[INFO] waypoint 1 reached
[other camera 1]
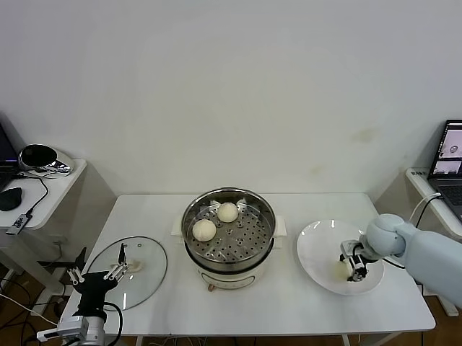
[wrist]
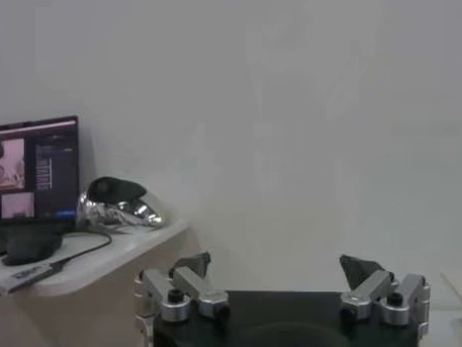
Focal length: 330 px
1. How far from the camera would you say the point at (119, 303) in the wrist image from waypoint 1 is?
32.7 inches
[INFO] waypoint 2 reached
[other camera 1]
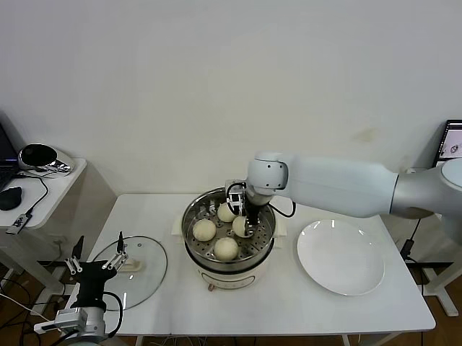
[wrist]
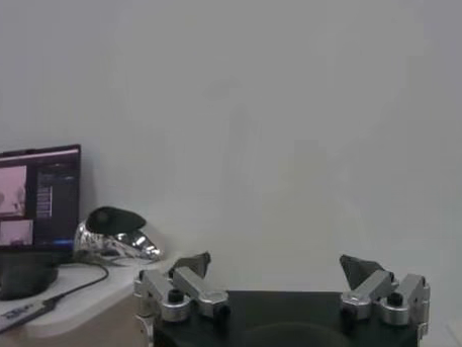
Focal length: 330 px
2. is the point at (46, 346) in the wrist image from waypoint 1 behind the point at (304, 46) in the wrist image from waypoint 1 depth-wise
Yep
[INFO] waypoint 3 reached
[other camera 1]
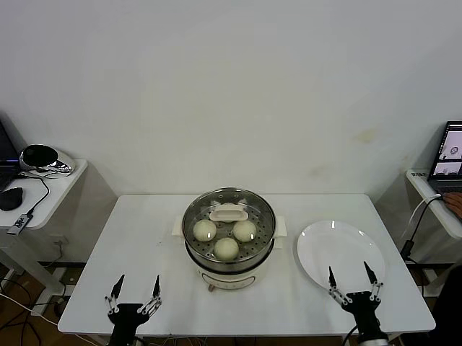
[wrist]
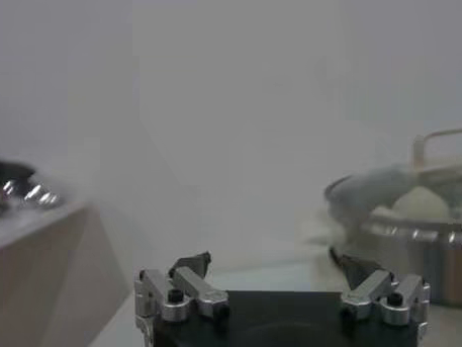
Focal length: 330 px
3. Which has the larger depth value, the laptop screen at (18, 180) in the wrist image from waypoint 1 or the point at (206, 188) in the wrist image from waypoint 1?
The laptop screen at (18, 180) in the wrist image from waypoint 1
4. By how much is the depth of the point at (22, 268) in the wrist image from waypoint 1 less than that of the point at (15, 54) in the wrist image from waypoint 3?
8.3 inches
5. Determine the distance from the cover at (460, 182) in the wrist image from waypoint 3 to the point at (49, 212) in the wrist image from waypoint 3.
27.7 inches
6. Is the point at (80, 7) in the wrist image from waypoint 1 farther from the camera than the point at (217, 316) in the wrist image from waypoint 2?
Yep
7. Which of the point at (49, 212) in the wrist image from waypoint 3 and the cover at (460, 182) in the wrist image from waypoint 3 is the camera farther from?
The point at (49, 212) in the wrist image from waypoint 3
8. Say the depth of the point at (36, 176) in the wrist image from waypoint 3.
27.6 inches
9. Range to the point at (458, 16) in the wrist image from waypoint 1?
21.8 inches
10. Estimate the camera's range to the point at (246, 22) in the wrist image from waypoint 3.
26.2 inches
